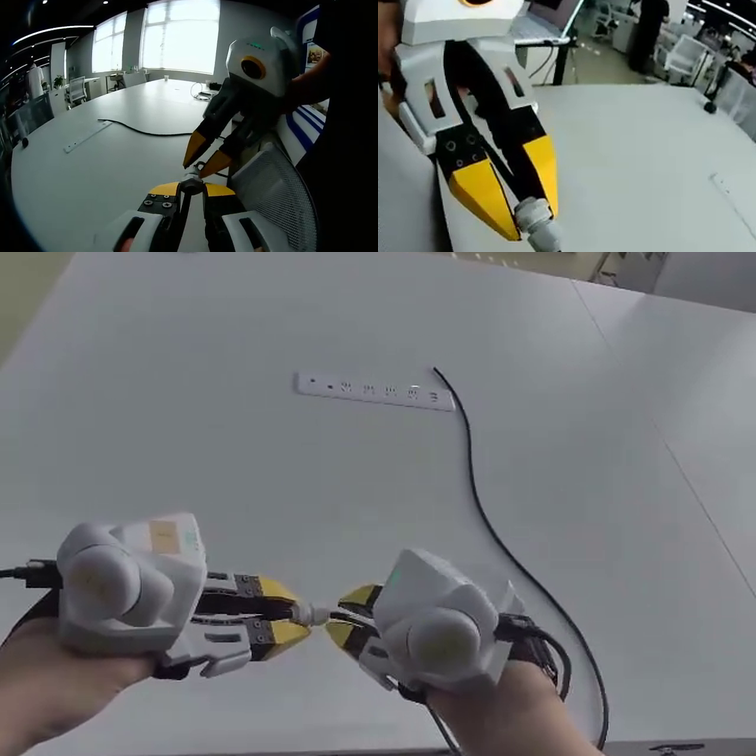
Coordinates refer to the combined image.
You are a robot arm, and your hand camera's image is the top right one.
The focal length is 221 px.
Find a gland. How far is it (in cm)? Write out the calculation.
Location: (534, 214)
Edge pixels: (525, 234), (554, 219)
Size in the image = sqrt((554 - 525)^2 + (234 - 219)^2) = 33 px
Actual size ≈ 1.8 cm
Depth = focal length * actual size / size in the image = 221 * 1.8 / 33 = 12.1 cm
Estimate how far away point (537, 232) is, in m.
0.112
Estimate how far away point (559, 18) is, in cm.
51.3
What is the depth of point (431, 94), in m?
0.108
